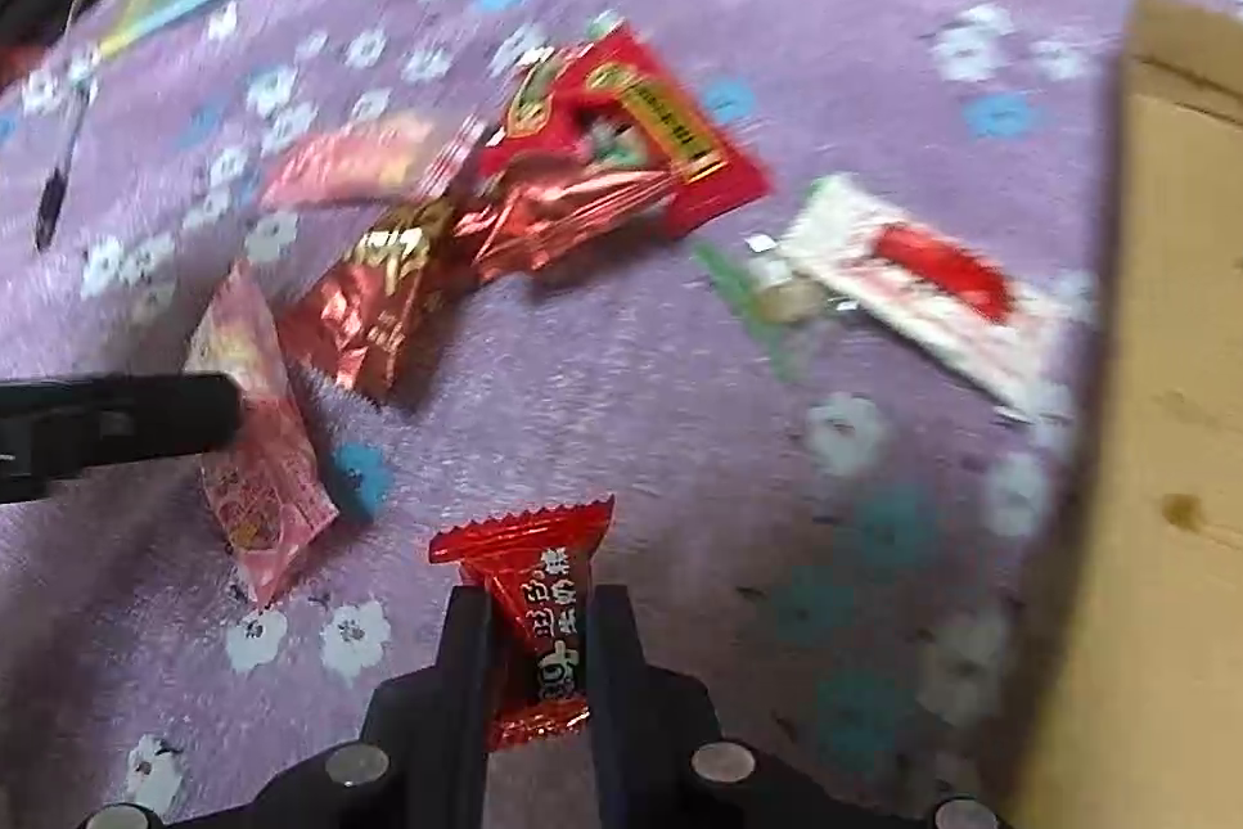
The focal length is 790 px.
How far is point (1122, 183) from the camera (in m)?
0.185
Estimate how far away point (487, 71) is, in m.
0.275
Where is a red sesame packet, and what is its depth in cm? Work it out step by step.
Position in the image: (534, 561)
Edge pixels: (517, 515), (565, 733)
Apparent size = √((565 − 517)² + (733 − 515)²) = 223 px
True size ≈ 3.6 cm
Depth = focal length × true size ÷ apparent size = 790 × 3.6 ÷ 223 = 12.8 cm
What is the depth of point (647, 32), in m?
0.262
